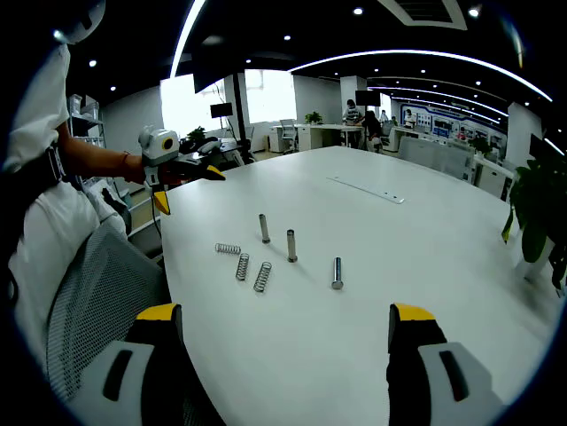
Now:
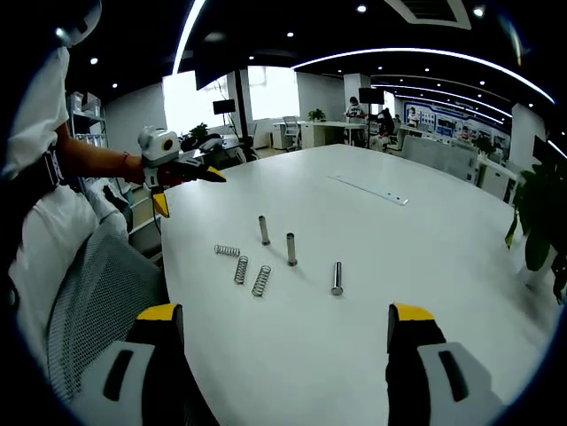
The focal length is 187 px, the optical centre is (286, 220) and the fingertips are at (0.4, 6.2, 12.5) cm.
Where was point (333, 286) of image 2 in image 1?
[333, 280]
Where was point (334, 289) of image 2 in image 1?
[334, 283]
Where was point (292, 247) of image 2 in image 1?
[293, 243]
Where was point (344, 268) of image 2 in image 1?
[343, 263]
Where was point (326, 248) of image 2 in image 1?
[325, 246]
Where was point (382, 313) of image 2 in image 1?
[382, 311]
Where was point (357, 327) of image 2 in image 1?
[358, 321]
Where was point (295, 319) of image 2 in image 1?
[296, 313]
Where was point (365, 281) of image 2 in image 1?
[364, 277]
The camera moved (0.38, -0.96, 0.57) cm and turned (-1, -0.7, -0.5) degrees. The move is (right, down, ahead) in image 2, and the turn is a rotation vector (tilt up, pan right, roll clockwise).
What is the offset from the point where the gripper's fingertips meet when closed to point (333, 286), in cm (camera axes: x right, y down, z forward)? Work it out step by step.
In image 1: (333, 280)
Lens distortion: small
Corrected for the turn = (333, 280) rotated by (1, 0.7, 0.5) degrees = (335, 277)
Shift in y = 277 - 286 = -9 px, too small to triangulate
Depth by eye: about 25.5 cm
Right of the camera: about 6.8 cm
Down from the camera: about 9.6 cm
Offset = (right, down, depth) - fingertips = (6.8, 9.6, 25.5) - (0.4, 6.2, 12.5) = (6.4, 3.4, 13.0) cm
If I closed now, would that point be between the fingertips? no
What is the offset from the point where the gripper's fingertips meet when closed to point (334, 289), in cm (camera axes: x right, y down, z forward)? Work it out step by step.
In image 1: (334, 283)
Lens distortion: small
Corrected for the turn = (334, 283) rotated by (1, 0.7, 0.5) degrees = (336, 280)
Shift in y = 280 - 289 = -9 px, too small to triangulate
Depth by eye: about 24.4 cm
Right of the camera: about 6.7 cm
Down from the camera: about 9.7 cm
Offset = (right, down, depth) - fingertips = (6.7, 9.7, 24.4) - (0.4, 6.2, 12.5) = (6.3, 3.5, 11.9) cm
If I closed now, would that point be between the fingertips? no
